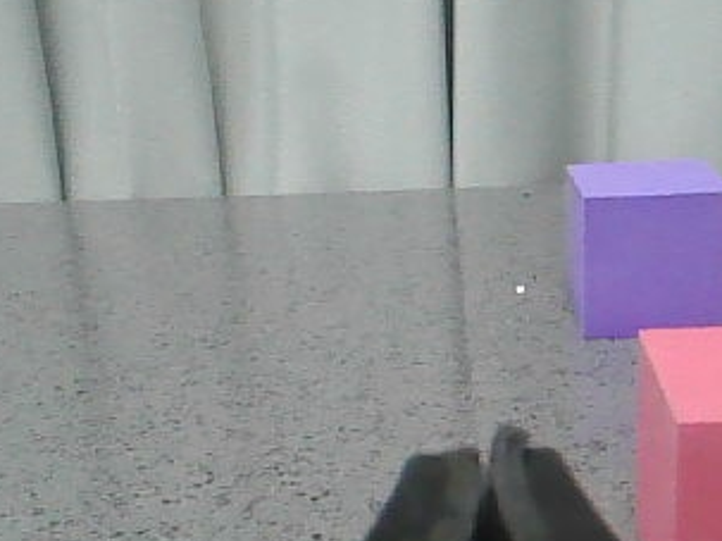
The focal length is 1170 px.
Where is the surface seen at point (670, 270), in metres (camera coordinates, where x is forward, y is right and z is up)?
(0.456, 0.123, 0.000)

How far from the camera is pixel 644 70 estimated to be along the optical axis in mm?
696

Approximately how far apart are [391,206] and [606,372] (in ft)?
0.921

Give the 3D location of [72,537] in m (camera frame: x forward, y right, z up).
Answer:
(0.349, -0.082, -0.077)

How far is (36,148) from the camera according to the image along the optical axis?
0.733m

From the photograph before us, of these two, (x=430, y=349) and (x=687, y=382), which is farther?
(x=430, y=349)

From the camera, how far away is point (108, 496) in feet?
1.219

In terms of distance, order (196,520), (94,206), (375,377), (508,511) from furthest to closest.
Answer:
(94,206) > (375,377) > (196,520) > (508,511)

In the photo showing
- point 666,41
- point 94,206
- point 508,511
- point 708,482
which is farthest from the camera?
point 94,206

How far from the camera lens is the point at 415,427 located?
40.1cm

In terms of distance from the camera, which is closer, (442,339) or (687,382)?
(687,382)

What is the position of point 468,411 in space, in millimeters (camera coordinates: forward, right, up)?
(410, 38, -50)

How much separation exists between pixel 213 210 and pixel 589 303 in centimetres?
31.2

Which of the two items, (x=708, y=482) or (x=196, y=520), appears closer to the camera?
(x=708, y=482)

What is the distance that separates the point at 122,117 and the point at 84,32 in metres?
0.055

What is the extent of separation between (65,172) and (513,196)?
0.915ft

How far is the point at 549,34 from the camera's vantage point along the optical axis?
27.58 inches

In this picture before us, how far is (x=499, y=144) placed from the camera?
71.4cm

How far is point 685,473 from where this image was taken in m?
0.258

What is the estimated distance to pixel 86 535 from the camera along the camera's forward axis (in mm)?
350

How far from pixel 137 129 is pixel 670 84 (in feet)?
1.066

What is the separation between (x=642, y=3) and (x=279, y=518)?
44.9 centimetres

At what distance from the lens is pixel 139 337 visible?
50.8 cm
